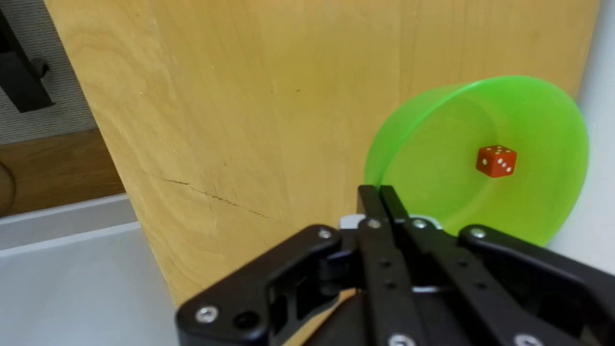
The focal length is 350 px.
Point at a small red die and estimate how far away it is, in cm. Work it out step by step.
Pixel: (496, 161)
Opposite edges: (493, 177), (498, 145)
Apparent size = √((498 - 493)² + (177 - 145)²) = 32 px
True size ≈ 2.0 cm
Distance from the camera = focal length × true size / apparent size = 350 × 2.0 / 32 = 21.9 cm
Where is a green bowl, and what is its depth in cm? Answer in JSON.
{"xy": [513, 112], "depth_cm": 20.4}
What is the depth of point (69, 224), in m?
1.03
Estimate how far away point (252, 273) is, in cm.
10.0
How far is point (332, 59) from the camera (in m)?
0.31
